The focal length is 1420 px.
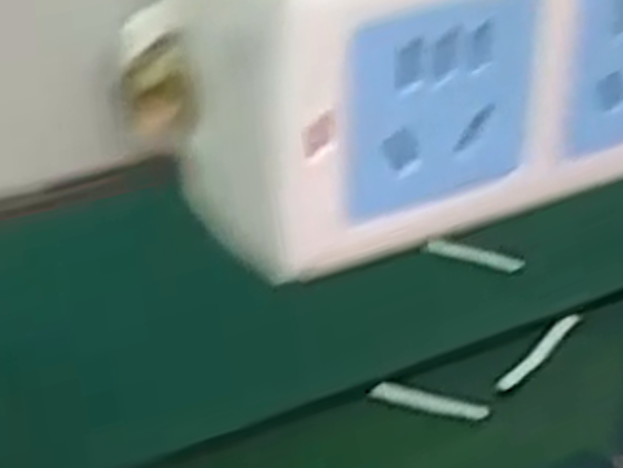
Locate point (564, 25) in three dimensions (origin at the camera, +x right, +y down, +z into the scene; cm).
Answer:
(3.9, -3.2, 21.7)

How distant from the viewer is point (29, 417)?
4.005 ft

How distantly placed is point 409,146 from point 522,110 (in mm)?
21

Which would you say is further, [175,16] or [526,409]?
[526,409]

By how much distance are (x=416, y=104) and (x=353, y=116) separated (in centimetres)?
1.1

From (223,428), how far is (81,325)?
0.488ft

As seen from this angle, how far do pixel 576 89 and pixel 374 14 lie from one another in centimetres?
4.6

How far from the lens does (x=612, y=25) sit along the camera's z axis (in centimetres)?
22.3

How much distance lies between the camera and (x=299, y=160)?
20.3cm

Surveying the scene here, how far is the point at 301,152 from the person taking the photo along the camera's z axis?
203 millimetres

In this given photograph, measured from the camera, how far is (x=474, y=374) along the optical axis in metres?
1.110

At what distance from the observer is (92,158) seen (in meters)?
0.218

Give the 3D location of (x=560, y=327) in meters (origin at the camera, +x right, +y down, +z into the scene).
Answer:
(0.202, 0.076, 1.139)

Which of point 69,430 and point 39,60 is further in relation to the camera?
point 69,430

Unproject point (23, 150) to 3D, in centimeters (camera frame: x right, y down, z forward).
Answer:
(-4.2, -1.2, 21.3)

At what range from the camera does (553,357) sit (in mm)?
1083

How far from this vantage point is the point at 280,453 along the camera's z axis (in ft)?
3.820

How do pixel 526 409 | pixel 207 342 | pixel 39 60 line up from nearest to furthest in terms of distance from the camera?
pixel 39 60 < pixel 526 409 < pixel 207 342

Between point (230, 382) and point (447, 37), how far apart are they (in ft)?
3.214

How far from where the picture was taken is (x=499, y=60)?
8.43 inches

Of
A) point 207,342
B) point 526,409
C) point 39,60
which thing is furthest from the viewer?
point 207,342
